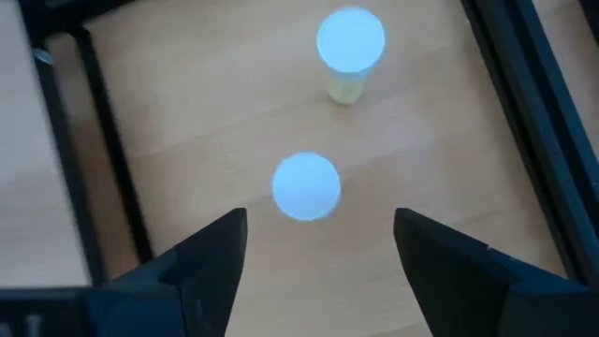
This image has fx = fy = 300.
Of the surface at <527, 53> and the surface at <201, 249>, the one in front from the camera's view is the surface at <201, 249>.
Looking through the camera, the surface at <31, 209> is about 15.2 centimetres away.
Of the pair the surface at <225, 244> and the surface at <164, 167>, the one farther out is the surface at <164, 167>.
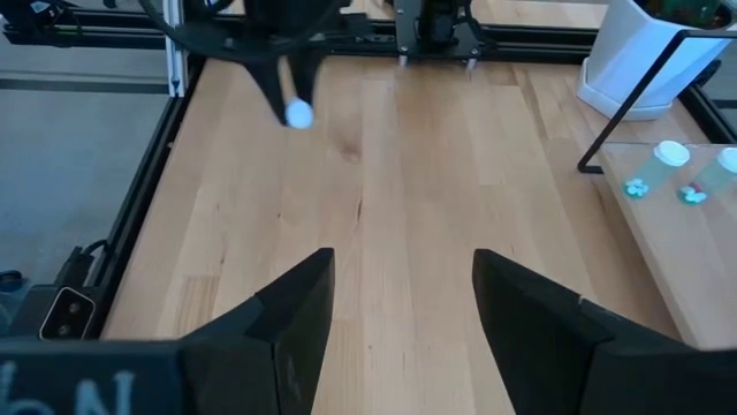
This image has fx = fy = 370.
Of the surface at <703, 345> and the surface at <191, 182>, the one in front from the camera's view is the surface at <703, 345>.
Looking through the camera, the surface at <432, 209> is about 42.5 centimetres away.
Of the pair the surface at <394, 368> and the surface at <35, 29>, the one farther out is the surface at <35, 29>.
